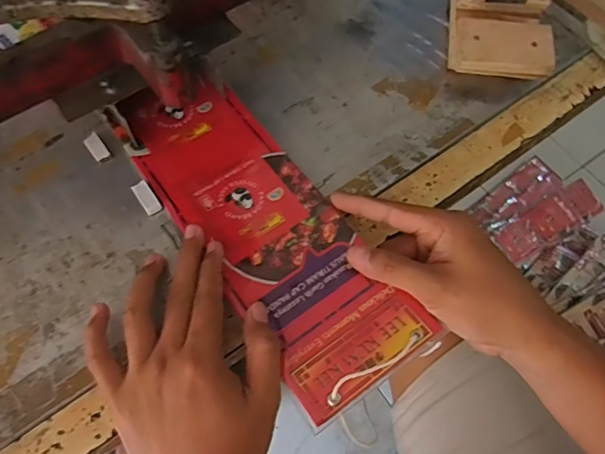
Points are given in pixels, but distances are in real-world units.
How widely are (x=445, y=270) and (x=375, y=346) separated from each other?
0.07 meters

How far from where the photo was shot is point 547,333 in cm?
31.1

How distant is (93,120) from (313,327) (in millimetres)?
257

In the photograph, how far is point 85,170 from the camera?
396mm

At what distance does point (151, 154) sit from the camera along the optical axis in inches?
15.83

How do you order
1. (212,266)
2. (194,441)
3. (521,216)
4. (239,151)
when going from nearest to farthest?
(194,441)
(212,266)
(239,151)
(521,216)

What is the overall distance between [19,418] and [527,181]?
1379mm

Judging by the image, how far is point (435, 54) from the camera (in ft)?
1.47

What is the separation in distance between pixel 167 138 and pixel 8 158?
0.13 metres

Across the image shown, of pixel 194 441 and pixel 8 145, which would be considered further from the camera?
pixel 8 145

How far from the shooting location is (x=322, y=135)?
1.346 ft

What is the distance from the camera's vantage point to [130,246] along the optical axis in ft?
1.20

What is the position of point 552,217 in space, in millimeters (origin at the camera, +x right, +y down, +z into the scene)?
(679, -26, 1330)

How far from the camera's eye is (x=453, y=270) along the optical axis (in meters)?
0.32

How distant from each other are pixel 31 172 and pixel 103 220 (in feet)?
0.26

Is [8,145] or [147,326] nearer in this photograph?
[147,326]

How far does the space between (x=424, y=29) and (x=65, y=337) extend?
15.71 inches

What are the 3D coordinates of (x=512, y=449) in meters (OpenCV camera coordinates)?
(0.201, 0.213, 0.468)

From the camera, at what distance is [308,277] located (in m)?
0.35

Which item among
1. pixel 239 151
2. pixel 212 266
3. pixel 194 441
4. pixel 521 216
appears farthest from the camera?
pixel 521 216

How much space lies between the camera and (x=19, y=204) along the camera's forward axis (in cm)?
38.2

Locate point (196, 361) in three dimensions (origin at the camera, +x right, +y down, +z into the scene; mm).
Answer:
(-63, 80, 292)

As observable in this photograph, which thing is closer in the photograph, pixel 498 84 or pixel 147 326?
pixel 147 326
